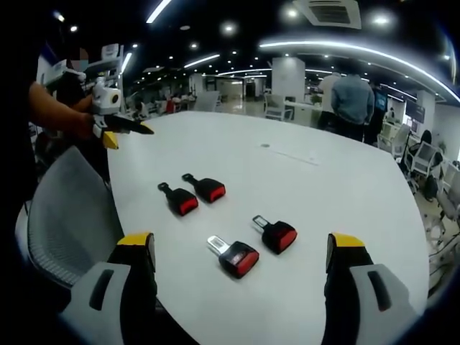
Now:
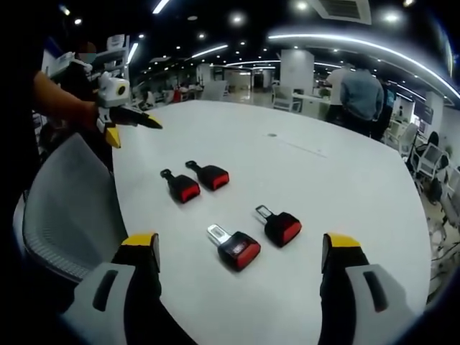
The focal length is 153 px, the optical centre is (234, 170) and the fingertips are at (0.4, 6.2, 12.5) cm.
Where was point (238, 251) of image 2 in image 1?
[238, 260]
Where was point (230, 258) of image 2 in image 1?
[231, 266]
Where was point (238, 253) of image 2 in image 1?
[238, 261]
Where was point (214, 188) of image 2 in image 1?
[211, 200]
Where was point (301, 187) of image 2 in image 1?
[295, 195]
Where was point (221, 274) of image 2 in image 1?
[222, 282]
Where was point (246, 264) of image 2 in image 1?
[246, 272]
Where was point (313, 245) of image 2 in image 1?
[308, 251]
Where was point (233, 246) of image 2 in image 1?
[233, 255]
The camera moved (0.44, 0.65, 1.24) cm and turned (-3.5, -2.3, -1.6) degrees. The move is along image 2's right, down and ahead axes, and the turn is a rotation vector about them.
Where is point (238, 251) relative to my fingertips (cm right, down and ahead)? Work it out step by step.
In image 1: (238, 260)
Lens distortion: too large to triangulate
Estimated depth ≈ 18.3 cm
Right of the camera ≈ 0.6 cm
Down from the camera ≈ 10.8 cm
From the fingertips = (right, down, depth) − fingertips = (0.6, 10.8, 18.3) − (0.4, 6.2, 12.5) = (0.2, 4.6, 5.8) cm
Between the fingers? no
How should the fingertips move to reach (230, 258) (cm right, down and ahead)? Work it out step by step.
In image 1: (231, 266)
Lens distortion: too large to triangulate
Estimated depth ≈ 17.9 cm
Right of the camera ≈ -0.6 cm
Down from the camera ≈ 11.6 cm
From the fingertips = (right, down, depth) − fingertips = (-0.6, 11.6, 17.9) − (0.4, 6.2, 12.5) = (-1.0, 5.4, 5.4) cm
Between the fingers? no
